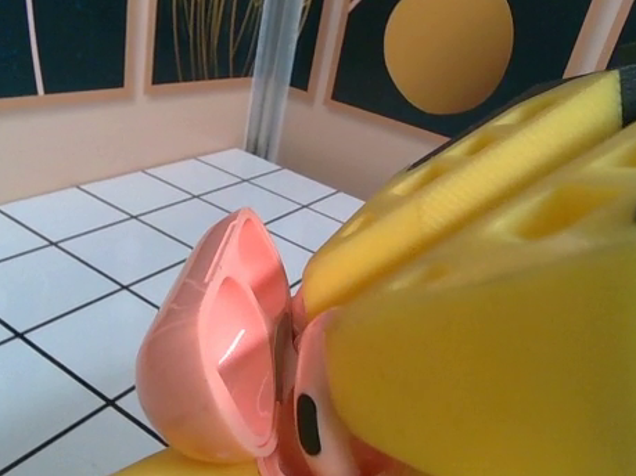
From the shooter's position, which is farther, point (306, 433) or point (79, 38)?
point (79, 38)

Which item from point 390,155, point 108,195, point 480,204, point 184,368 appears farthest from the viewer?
point 390,155

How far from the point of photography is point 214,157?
2.708 ft

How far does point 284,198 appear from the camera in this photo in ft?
2.42

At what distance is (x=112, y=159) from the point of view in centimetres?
68.0

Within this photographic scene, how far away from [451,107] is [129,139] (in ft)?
1.40

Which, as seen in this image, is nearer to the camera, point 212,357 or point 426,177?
point 212,357

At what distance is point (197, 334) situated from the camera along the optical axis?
0.211ft

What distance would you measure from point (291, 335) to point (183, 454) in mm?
30

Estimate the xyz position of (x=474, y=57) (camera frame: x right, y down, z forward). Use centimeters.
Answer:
(20.5, -23.6, 72.0)

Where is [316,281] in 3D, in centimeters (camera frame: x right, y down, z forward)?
(0.0, 0.7, 8.5)

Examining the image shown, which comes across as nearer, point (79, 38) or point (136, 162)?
point (79, 38)

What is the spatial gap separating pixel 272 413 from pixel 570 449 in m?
0.04

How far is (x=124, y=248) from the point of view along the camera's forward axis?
543 mm

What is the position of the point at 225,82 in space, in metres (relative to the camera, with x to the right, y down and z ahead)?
(-0.136, -0.228, 0.806)

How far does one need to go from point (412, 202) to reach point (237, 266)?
0.097ft

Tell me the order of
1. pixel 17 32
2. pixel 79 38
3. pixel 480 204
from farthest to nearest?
1. pixel 79 38
2. pixel 17 32
3. pixel 480 204

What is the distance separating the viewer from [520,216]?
0.06 m

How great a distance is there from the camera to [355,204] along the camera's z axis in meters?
0.77

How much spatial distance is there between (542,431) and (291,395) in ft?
0.13

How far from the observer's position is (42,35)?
1.783 feet

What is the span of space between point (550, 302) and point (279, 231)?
59.7 cm

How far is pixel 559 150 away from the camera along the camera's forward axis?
88mm
